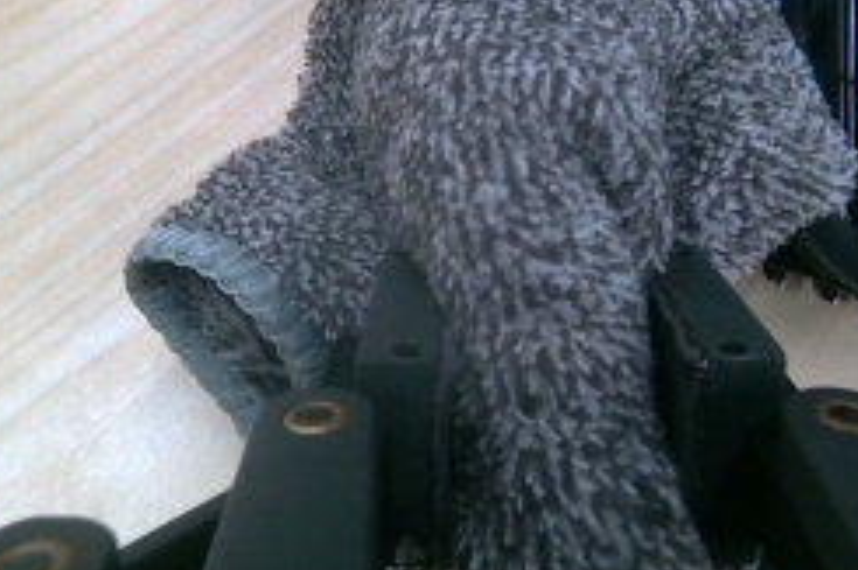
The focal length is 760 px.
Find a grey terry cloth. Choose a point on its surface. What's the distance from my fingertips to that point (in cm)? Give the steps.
Where the fingertips would meet: at (535, 292), depth ~ 11.2 cm
Grey terry cloth: at (562, 117), depth ~ 7.9 cm
Ahead = object depth - fingertip depth = 7.9 - 11.2 = -3.3 cm
Right of the fingertips ~ 0.0 cm
Down from the fingertips ~ -2.0 cm
Distance = sqrt(ahead**2 + right**2 + down**2) = sqrt((-3.3)**2 + 0.0**2 + (-2.0)**2) = 3.9 cm
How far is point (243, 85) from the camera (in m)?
0.142
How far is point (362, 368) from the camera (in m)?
0.070
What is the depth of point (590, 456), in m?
0.070
